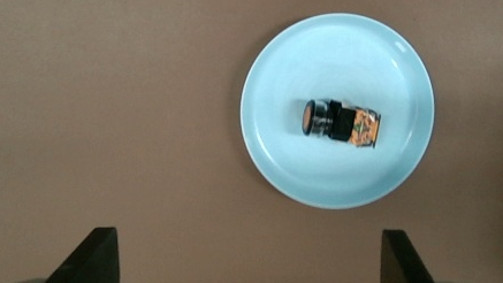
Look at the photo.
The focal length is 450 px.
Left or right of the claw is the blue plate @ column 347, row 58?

Right

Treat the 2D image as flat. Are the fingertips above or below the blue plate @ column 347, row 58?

Below

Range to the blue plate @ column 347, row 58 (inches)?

About 17.1 inches

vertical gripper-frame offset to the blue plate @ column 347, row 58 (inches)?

Up 2.6 inches

